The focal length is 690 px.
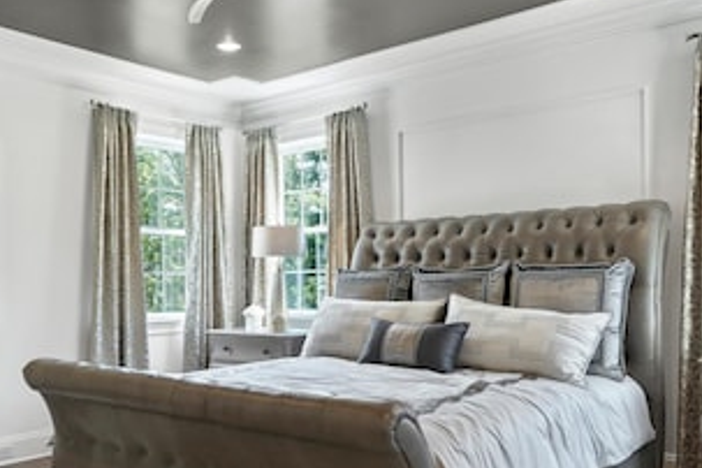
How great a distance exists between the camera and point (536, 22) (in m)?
4.31

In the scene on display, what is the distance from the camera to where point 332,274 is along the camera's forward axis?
5.29m

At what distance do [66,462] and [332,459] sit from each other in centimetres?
165

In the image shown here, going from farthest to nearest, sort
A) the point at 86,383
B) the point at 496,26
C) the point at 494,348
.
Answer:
the point at 496,26 > the point at 494,348 > the point at 86,383

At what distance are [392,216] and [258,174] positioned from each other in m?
1.43

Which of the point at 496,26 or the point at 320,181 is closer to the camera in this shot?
the point at 496,26

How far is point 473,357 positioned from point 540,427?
0.90 meters

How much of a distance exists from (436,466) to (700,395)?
2261 millimetres

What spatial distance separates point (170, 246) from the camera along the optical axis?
577cm

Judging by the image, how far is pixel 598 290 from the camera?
358cm

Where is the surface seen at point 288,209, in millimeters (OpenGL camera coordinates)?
(-551, 199, -6038)

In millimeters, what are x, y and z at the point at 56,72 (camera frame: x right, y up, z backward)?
(-2067, 1117, -4881)

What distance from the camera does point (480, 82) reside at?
189 inches

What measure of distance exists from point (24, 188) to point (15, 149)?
0.27 m

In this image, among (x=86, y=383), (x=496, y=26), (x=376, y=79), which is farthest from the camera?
(x=376, y=79)

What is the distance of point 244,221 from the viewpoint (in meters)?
6.08

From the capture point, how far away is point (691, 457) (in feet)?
11.9

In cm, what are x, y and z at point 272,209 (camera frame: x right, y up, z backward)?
(-68, 19, -590)

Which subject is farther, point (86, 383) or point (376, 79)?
point (376, 79)

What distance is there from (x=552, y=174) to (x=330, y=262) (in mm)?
1785

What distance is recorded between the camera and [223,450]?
2.39 meters

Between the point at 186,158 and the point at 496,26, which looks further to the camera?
the point at 186,158

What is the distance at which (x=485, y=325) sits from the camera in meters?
3.49
